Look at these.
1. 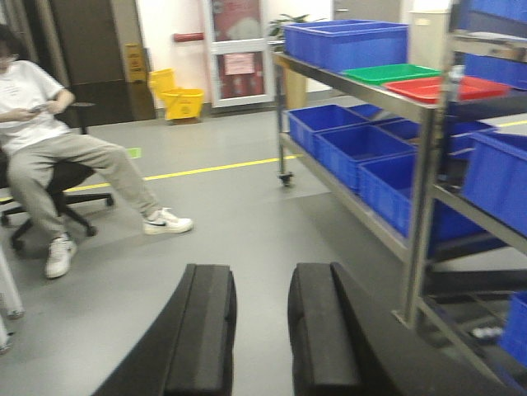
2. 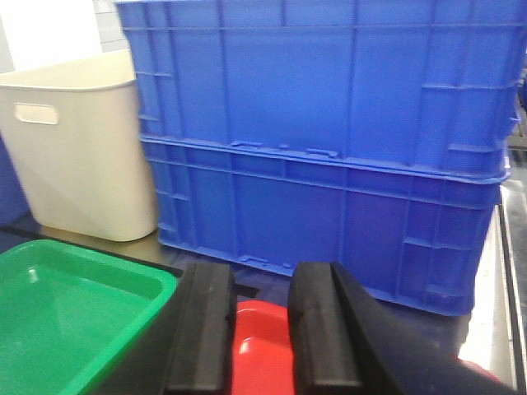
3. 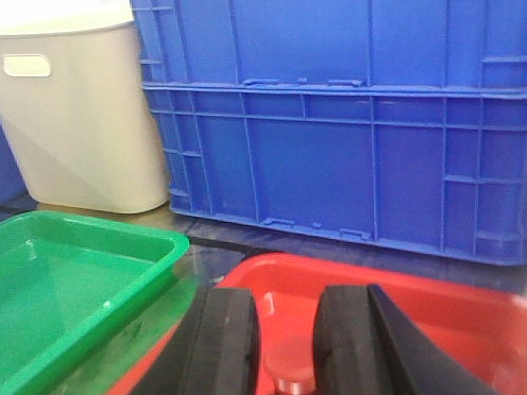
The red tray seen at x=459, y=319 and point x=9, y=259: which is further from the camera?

Point x=9, y=259.

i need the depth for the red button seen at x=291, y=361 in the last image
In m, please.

0.29 meters.

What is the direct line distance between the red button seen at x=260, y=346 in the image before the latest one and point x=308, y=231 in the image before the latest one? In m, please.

0.14 meters.

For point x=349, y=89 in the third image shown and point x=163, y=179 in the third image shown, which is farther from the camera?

Point x=163, y=179 in the third image shown.

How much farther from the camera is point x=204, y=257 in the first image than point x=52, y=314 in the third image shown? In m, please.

1.58 meters.

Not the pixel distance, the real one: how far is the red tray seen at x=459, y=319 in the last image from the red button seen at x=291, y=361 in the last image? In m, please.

0.17 meters.

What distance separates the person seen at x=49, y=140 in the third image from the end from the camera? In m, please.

2.23 meters.

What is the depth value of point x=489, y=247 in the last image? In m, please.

0.47 meters.

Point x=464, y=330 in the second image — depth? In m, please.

0.42 meters.

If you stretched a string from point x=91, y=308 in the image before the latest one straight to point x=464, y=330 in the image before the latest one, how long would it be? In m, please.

0.41 meters.

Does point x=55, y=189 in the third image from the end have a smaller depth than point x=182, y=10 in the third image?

No.

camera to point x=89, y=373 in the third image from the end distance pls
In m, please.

1.46 meters.

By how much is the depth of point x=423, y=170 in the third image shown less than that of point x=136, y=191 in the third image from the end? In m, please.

1.79 meters.

